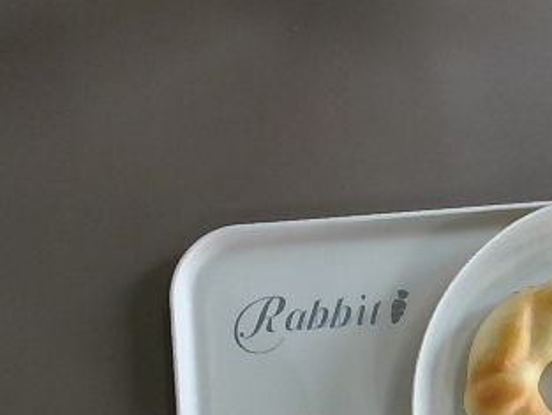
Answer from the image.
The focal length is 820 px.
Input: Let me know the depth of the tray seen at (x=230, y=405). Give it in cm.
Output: Depth: 39 cm.
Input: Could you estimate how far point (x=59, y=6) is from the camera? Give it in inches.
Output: Point (x=59, y=6) sits about 17 in away.
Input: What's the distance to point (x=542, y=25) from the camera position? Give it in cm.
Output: Approximately 43 cm.
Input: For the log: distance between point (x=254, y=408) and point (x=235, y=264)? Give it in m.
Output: roughly 0.07 m
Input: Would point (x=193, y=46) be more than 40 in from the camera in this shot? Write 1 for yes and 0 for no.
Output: 0
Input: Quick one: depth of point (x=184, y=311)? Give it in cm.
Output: 40 cm from the camera.
